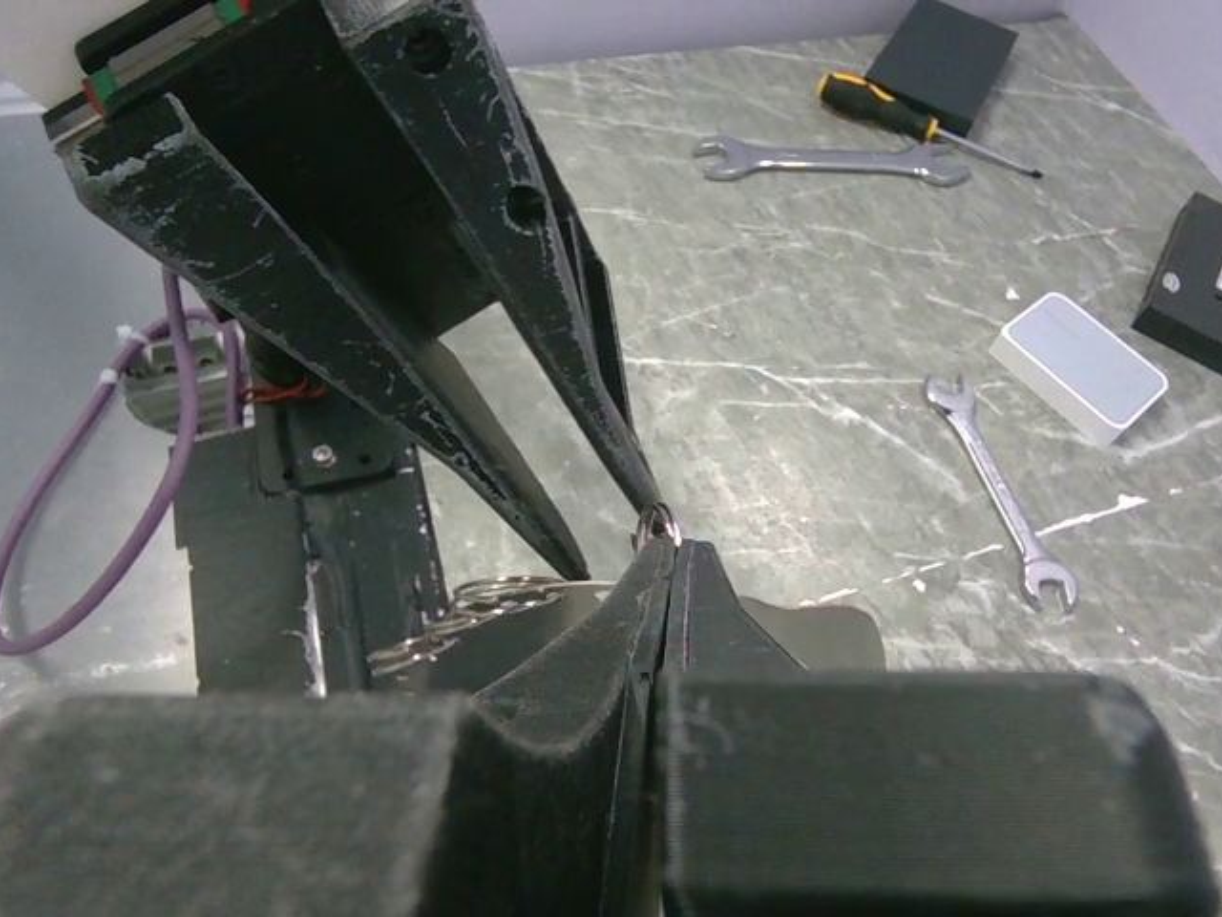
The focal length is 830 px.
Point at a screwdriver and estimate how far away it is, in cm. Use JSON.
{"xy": [848, 94], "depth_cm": 68.4}
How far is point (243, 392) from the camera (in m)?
0.48
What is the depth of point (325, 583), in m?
0.43
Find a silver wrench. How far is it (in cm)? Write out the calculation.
Position in the image: (949, 396)
Opposite edges: (948, 384), (1047, 582)
Size in the image = sqrt((1047 - 948)^2 + (582 - 384)^2) = 221 px
Actual size ≈ 14.5 cm
Depth = focal length * actual size / size in the image = 830 * 14.5 / 221 = 54.5 cm
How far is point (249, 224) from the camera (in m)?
0.14
